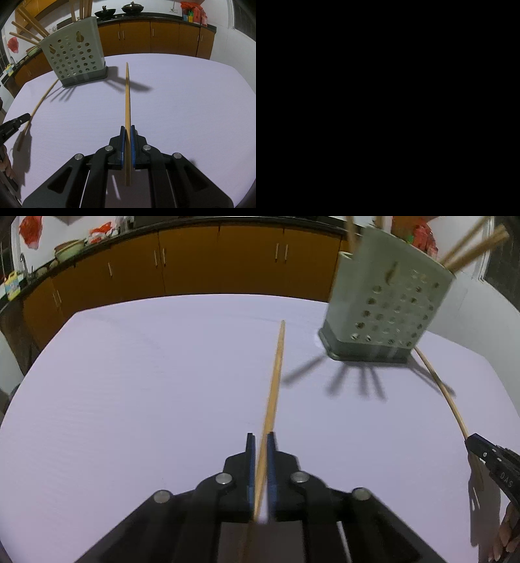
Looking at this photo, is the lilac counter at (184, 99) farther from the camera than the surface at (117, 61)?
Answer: No
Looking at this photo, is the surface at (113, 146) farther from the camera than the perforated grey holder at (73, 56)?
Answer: No
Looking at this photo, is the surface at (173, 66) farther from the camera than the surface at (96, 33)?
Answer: Yes
